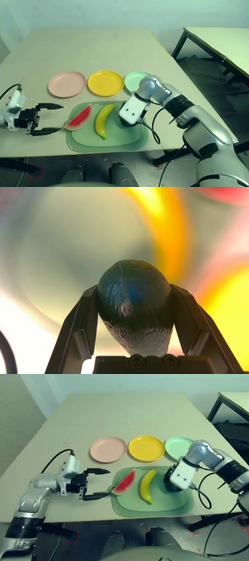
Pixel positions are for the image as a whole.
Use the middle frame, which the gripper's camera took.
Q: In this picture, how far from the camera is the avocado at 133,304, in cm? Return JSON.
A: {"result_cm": 9}
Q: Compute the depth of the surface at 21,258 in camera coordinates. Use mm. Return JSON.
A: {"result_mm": 167}
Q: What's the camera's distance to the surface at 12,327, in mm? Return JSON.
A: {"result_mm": 180}
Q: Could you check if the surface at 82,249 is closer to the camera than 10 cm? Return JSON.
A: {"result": false}
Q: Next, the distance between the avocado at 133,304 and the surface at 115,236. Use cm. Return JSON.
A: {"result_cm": 10}
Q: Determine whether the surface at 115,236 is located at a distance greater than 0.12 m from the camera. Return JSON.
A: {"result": true}
